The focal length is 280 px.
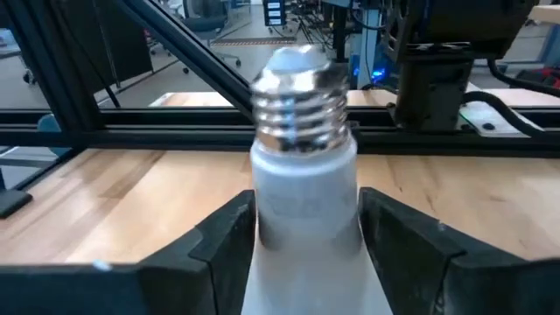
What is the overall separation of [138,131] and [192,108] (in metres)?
0.06

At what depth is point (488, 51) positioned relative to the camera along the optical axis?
216mm

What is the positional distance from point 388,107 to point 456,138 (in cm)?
7.0

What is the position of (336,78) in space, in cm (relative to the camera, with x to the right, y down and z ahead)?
(1.6, -2.2, 7.9)

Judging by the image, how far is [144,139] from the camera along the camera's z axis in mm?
279

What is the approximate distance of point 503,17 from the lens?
7.72 inches

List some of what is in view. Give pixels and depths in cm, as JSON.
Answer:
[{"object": "lightbulb", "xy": [304, 166], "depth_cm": 8.2}]

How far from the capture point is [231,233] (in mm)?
75

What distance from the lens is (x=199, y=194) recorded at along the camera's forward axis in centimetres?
21.6

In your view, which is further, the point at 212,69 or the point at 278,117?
the point at 212,69

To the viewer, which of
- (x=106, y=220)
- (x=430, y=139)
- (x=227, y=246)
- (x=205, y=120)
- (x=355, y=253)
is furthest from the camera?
(x=205, y=120)

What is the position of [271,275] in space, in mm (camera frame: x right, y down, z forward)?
(-3, 41, 100)

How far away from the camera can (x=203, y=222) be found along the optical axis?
0.08 m

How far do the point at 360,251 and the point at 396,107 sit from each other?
19.7 cm

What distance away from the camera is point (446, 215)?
0.593ft

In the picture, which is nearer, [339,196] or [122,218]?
[339,196]

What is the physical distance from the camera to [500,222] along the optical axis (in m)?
0.17

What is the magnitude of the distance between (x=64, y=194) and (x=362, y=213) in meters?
0.24
